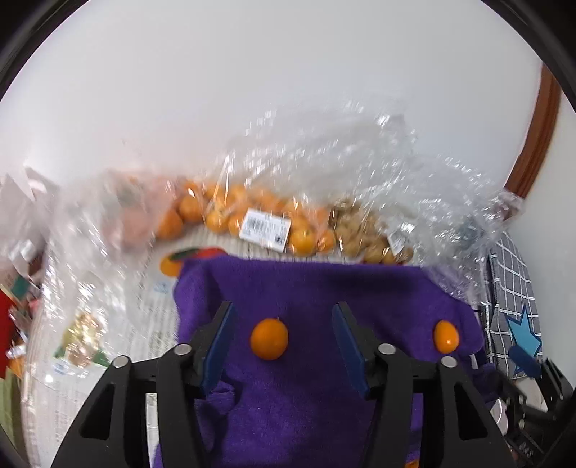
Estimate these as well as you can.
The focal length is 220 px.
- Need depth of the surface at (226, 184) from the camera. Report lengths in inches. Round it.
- 10 in
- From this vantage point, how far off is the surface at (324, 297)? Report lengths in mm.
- 232 mm
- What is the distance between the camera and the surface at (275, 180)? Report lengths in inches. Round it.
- 11 in
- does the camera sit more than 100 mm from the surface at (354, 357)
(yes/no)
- No
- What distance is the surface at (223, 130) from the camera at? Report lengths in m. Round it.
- 0.28 m
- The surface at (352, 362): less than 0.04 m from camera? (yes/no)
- No
